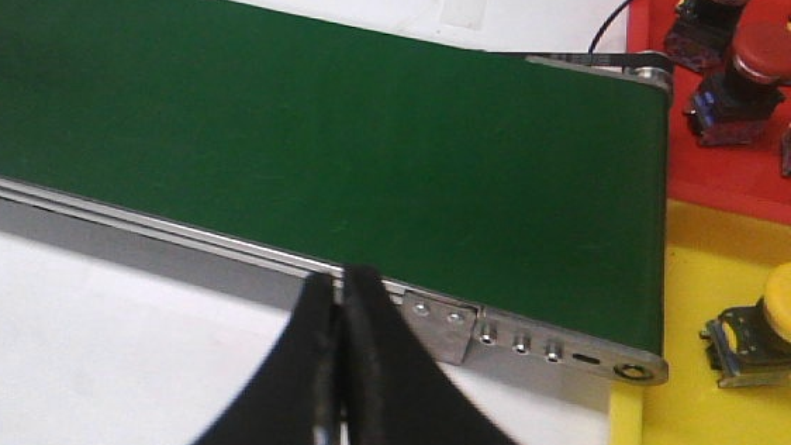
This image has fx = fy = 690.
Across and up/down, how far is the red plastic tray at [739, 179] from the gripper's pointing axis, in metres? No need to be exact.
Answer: Right: 0.24 metres, down: 0.10 metres.
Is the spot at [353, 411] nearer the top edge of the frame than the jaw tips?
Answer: No.
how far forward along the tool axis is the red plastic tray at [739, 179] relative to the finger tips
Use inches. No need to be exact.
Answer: About 11 inches.
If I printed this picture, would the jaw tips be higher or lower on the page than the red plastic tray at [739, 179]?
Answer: Lower.
